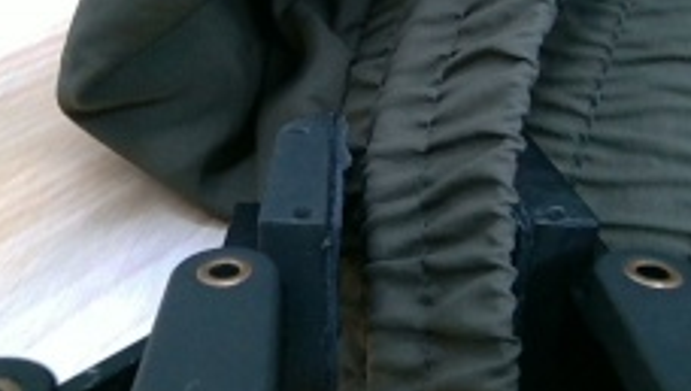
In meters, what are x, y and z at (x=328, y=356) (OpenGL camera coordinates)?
(-0.002, -0.019, -0.080)

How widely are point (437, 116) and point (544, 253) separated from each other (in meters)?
0.022

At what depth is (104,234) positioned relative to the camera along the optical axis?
0.133 m

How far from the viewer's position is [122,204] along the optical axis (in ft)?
0.449

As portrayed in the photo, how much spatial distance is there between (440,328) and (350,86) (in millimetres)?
47

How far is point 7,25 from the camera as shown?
5.99 inches

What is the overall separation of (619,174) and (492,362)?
0.037 m

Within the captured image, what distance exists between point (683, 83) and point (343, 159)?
52mm

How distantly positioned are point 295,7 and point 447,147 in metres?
0.050

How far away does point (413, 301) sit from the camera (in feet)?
0.264

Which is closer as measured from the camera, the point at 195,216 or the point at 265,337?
the point at 265,337

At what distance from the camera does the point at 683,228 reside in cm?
9.1

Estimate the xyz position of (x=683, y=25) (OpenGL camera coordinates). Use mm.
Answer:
(53, 26, -100)

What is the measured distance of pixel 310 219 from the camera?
0.075 m

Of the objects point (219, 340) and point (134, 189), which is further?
point (134, 189)

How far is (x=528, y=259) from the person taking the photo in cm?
7.7

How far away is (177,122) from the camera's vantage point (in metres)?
0.119

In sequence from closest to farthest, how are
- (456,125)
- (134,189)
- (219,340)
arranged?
1. (219,340)
2. (456,125)
3. (134,189)

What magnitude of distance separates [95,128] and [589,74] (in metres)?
0.087

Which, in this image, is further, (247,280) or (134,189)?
(134,189)

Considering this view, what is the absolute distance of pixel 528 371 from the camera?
82mm

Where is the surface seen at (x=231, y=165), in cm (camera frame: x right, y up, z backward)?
(-2.2, 0.6, -12.6)

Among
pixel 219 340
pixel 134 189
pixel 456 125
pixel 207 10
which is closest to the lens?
pixel 219 340
